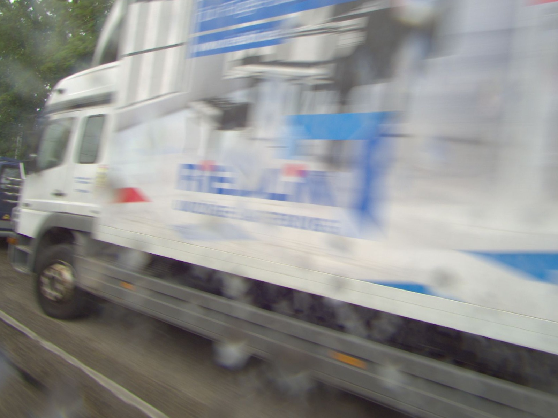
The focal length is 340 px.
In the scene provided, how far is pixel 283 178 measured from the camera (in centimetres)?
247

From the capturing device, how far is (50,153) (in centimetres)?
469

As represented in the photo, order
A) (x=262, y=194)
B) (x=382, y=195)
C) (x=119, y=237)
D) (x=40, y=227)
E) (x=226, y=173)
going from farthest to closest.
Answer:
(x=40, y=227), (x=119, y=237), (x=226, y=173), (x=262, y=194), (x=382, y=195)

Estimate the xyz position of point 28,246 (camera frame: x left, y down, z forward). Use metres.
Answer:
(3.41, 0.50, 4.92)

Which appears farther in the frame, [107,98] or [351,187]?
[107,98]

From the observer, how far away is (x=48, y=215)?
14.8ft

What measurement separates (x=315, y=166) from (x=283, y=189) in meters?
0.29

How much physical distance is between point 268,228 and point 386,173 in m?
0.91

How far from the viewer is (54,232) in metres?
4.63

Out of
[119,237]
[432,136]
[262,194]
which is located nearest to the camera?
[432,136]

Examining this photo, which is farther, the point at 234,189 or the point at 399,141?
the point at 234,189

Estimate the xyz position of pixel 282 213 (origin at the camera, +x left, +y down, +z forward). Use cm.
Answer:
(-3, 3, 245)

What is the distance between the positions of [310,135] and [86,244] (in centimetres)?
300

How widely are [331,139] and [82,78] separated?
377 centimetres

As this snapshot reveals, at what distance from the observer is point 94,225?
3.69 metres

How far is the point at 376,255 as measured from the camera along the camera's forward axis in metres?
2.06

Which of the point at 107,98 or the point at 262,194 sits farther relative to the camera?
the point at 107,98

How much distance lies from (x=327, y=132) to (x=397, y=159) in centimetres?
50

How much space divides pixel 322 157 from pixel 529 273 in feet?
4.41

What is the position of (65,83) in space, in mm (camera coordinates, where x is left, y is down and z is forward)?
(2810, -1600, 4792)

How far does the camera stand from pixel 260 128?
8.50 ft

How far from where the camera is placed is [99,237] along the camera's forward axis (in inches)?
139

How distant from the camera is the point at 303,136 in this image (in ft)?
7.86
